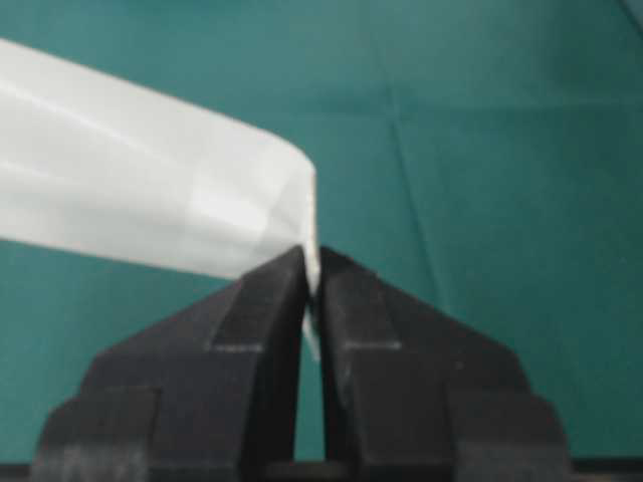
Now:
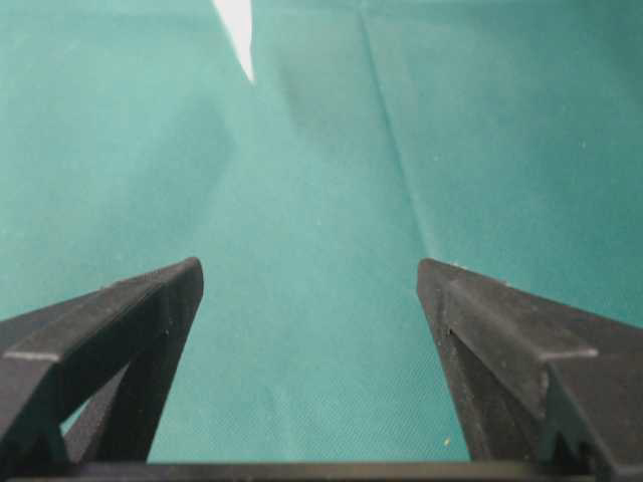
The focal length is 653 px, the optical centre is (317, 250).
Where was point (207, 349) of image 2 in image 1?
hidden
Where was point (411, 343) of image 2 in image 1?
hidden
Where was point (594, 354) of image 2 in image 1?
on the gripper
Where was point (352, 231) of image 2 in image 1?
hidden
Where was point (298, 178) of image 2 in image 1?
hidden
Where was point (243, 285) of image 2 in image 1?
hidden
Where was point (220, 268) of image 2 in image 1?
hidden
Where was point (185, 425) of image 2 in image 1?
out of view
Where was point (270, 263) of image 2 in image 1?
hidden
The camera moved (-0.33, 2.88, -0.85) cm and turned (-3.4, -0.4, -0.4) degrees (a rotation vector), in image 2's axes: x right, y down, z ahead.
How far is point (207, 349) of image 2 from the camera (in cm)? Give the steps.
In image 1: hidden, so can't triangulate
Depth ≈ 28.5 cm
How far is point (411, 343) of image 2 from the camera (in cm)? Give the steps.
In image 1: hidden, so can't triangulate
Depth ≈ 29.3 cm
